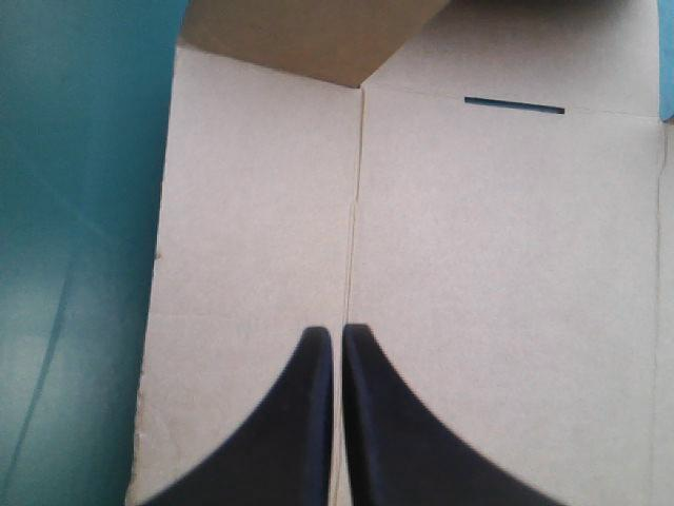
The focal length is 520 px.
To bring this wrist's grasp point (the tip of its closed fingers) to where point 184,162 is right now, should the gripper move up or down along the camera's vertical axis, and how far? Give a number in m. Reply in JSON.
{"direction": "up", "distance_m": 0.060}

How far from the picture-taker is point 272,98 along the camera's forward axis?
0.807 feet

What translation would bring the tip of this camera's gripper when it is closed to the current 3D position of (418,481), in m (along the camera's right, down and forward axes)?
(0.008, -0.001, -0.058)

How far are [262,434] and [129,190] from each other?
0.218 m

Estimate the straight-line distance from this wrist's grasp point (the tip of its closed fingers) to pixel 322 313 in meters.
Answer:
0.133

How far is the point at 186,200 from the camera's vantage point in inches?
8.98

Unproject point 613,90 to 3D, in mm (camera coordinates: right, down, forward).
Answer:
(159, -78, 298)

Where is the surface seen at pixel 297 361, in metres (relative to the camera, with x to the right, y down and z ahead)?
(-0.007, 0.025, 0.098)

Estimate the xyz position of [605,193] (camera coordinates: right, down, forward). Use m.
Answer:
(0.151, -0.019, 0.293)

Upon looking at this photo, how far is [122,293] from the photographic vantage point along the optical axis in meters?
0.262

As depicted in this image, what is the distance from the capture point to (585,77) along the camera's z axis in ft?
0.973

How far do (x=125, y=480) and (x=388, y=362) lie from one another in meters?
0.214

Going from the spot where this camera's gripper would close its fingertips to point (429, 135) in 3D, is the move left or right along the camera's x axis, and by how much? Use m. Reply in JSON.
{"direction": "right", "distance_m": 0.050}

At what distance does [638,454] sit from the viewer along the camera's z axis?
0.947 feet

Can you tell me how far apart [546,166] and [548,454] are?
0.156m

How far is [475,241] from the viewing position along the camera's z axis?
0.282m

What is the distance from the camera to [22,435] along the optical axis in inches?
9.83

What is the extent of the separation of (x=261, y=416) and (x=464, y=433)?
22.5cm

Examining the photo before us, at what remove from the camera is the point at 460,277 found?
0.279 metres

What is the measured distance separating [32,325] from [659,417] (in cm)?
33.4

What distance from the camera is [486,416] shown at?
27.7 centimetres

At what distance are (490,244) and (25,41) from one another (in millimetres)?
262
